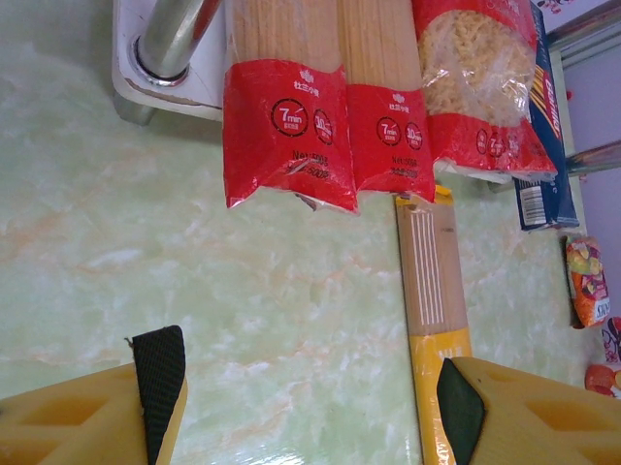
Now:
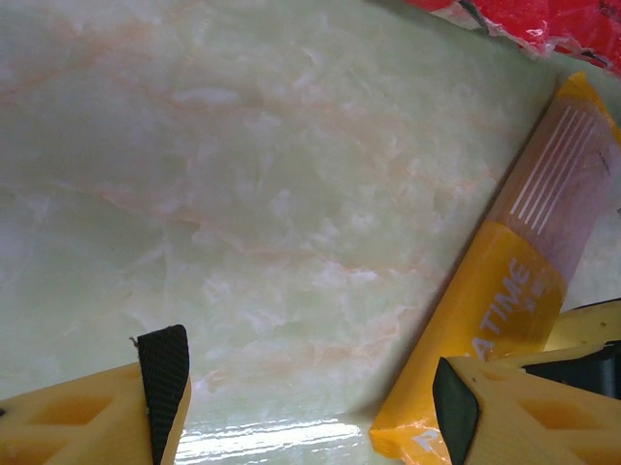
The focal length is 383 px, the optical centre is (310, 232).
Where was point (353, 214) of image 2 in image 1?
[245, 321]
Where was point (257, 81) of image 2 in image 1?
[156, 236]
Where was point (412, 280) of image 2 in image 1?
[299, 360]
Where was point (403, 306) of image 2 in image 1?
[293, 383]
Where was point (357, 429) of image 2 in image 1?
out of view
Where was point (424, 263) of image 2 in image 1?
[307, 345]
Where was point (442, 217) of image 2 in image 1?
[318, 305]
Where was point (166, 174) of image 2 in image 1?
[87, 327]
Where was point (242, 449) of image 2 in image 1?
out of view
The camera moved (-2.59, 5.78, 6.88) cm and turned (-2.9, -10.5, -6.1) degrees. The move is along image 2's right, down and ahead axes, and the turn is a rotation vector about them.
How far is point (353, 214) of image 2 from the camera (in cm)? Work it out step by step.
In image 1: (245, 321)
Lens distortion: small
Corrected for the turn = (245, 321) rotated by (2.9, 10.5, 6.1) degrees = (308, 296)
Shift in y = 296 - 214 = 82 px
Pixels from centre = 296 - 232 = 64 px
Depth = (focal length * move down - pixels from centre * move ahead) / shift = (383 * 5.78 - 64 * 6.88) / 82 = (2213.74 - 440.32) / 82 = 1773.42 / 82 = 21.6 cm
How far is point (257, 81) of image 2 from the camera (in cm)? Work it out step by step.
In image 1: (156, 236)
Lens distortion: small
Corrected for the turn = (156, 236) rotated by (2.9, 10.5, 6.1) degrees = (234, 205)
Shift in y = 205 - 81 = 124 px
Pixels from centre = 205 - 232 = -27 px
Depth = (focal length * move down - pixels from centre * move ahead) / shift = (383 * 5.78 - (-27) * 6.88) / 124 = (2213.74 - (-185.76)) / 124 = 2399.5 / 124 = 19.4 cm
